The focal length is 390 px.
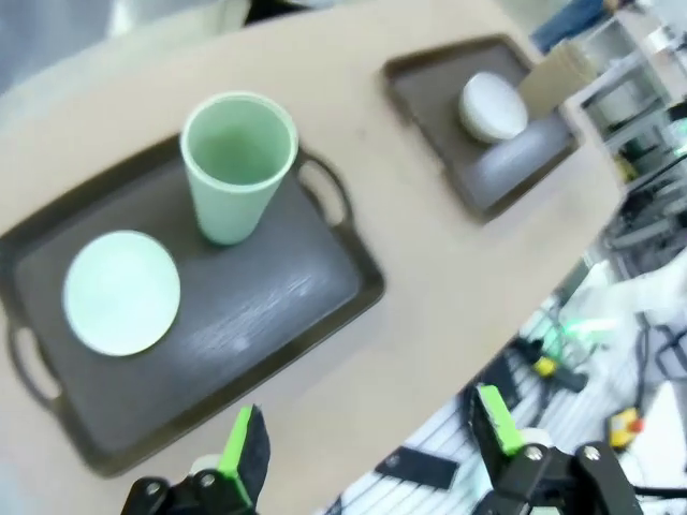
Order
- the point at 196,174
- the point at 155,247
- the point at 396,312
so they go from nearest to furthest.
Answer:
the point at 196,174 < the point at 155,247 < the point at 396,312

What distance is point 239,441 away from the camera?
0.340ft

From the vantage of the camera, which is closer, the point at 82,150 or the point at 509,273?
the point at 82,150

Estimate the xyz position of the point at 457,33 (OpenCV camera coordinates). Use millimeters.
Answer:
(265, -512, 729)

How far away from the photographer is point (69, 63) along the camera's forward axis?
104.5 centimetres

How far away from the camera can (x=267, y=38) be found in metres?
0.530

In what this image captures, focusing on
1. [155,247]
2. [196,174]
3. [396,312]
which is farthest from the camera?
[396,312]

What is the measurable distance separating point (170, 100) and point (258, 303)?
28.4 cm

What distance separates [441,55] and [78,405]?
29.75 inches

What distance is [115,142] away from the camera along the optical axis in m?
0.394

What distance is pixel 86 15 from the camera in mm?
1104

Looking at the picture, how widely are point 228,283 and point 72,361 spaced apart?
0.628 feet

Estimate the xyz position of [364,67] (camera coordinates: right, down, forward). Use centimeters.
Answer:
(4.5, -33.3, 59.6)

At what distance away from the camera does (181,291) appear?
15.36 inches

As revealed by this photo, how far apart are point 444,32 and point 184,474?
0.905 metres

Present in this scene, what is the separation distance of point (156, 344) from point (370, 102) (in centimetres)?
46.9

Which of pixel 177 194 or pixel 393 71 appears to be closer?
pixel 177 194

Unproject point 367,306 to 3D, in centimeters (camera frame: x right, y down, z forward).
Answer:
(3.7, 5.0, 47.4)

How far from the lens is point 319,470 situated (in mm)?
412

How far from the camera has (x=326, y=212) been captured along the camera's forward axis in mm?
499

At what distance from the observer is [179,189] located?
41.5 centimetres

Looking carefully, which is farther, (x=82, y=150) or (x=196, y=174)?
(x=82, y=150)

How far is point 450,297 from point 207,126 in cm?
41.7
